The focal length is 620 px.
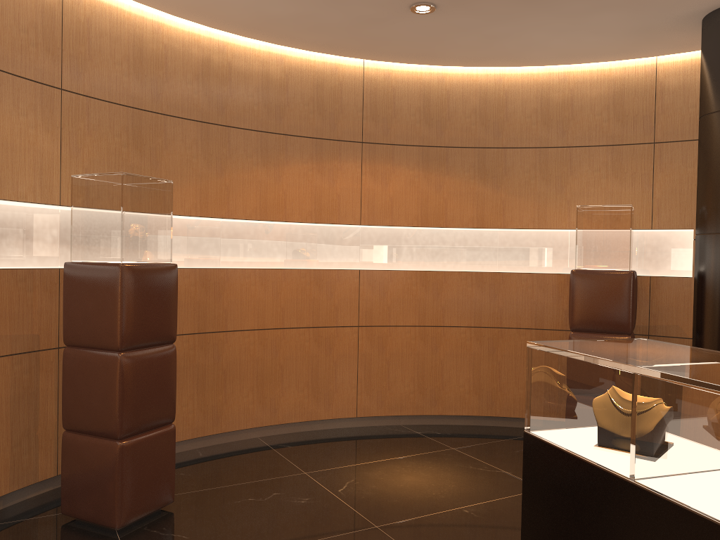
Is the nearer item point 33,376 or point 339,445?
point 33,376

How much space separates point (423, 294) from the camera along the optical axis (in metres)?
5.78

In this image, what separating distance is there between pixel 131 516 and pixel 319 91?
367 centimetres

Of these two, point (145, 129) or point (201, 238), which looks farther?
point (201, 238)

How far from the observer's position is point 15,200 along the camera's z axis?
3727 millimetres

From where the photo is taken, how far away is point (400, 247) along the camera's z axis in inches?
226

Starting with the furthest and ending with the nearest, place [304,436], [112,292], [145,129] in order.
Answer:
[304,436] > [145,129] > [112,292]

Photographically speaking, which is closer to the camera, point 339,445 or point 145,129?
point 145,129

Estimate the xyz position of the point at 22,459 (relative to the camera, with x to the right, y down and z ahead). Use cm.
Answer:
(-207, 116, 381)

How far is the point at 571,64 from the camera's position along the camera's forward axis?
5532 mm

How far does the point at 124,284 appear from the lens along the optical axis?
3.41 metres

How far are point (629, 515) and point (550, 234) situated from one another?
395 cm

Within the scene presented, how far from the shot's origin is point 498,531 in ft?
11.7

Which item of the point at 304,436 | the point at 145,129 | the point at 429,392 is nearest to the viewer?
the point at 145,129

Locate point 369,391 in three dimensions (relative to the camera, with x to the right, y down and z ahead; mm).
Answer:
(87, 1110, 5704)

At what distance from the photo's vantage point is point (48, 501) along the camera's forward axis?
3880 millimetres

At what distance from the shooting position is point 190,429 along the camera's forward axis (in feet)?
16.1

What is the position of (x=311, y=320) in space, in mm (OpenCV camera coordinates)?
(-431, 449, 5496)

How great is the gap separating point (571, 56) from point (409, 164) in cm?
165

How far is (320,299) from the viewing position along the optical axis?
18.1 ft

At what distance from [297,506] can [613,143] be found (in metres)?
4.04

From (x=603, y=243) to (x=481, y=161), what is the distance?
4.79ft

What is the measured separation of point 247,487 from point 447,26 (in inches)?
142
